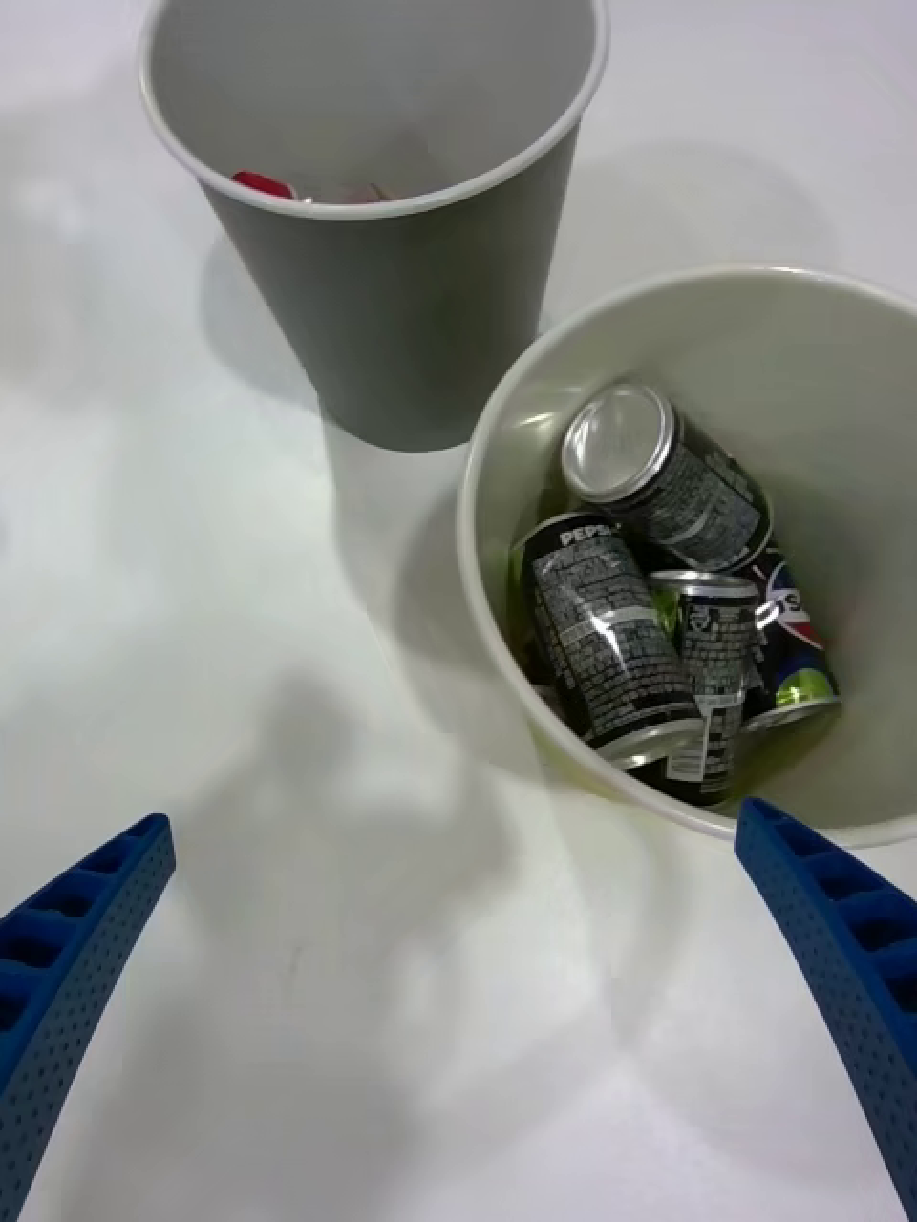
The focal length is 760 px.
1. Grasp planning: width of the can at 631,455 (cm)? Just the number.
5.1
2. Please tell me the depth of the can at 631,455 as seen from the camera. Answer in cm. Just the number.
30.9
